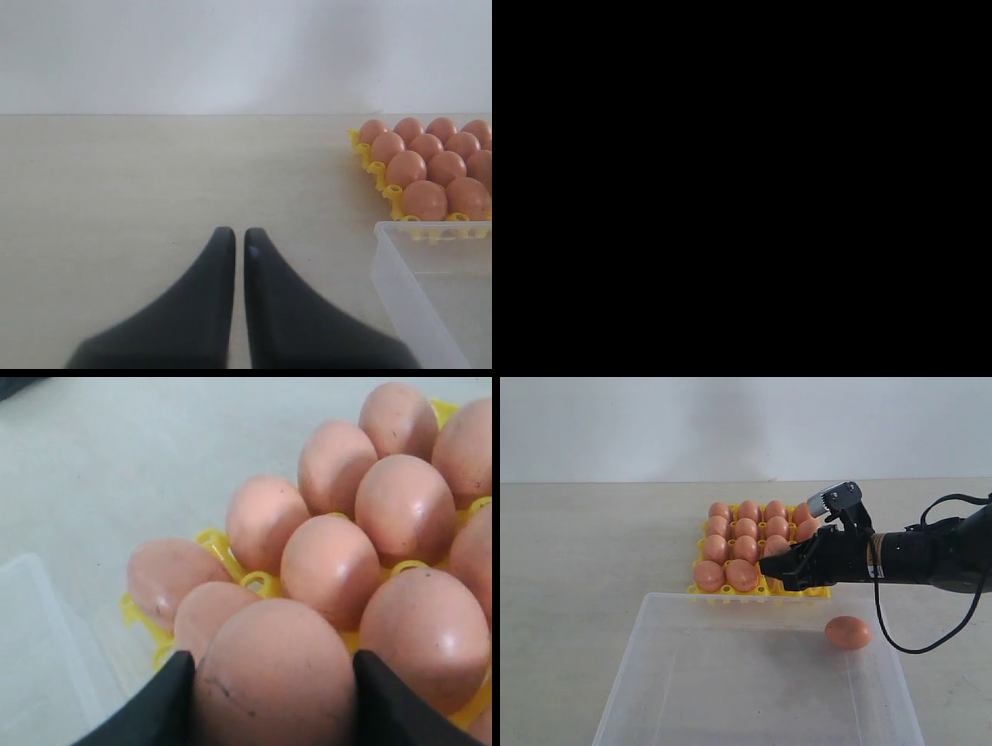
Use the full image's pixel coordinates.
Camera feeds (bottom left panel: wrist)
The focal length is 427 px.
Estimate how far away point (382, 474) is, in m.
0.182
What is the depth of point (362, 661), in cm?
11.1
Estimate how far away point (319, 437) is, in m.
0.215
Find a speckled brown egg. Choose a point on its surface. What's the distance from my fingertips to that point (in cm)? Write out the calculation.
Where the fingertips would meet: pixel (274, 680), depth ~ 12.0 cm
Speckled brown egg: pixel (273, 708), depth ~ 8.7 cm
Forward = object depth - fingertip depth = 8.7 - 12.0 = -3.3 cm
Right of the fingertips ~ 0.0 cm
Down from the fingertips ~ -0.3 cm
Distance = sqrt(forward**2 + right**2 + down**2) = sqrt((-3.3)**2 + 0.0**2 + (-0.3)**2) = 3.3 cm
